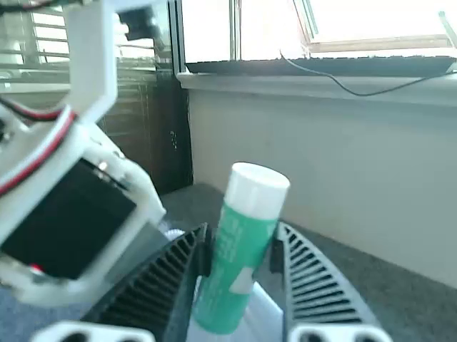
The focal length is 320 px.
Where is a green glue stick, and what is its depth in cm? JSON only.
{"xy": [255, 192], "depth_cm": 10.7}
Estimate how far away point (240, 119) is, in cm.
62.3
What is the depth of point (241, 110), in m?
0.61
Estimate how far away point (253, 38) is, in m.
0.84
